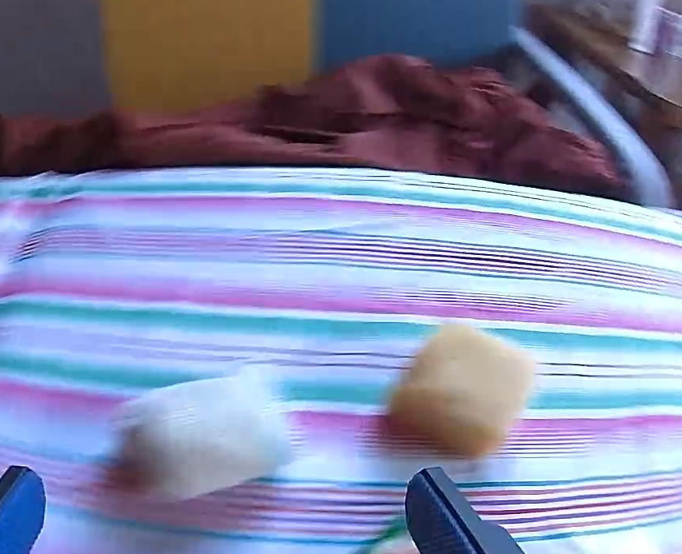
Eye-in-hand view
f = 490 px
[INFO] proximity winner the point at x=255, y=441 vs the point at x=121, y=395: point at x=255, y=441
[INFO] proximity winner the point at x=584, y=433 vs the point at x=493, y=286: point at x=584, y=433
[INFO] proximity winner the point at x=644, y=320 vs the point at x=51, y=103: point at x=644, y=320
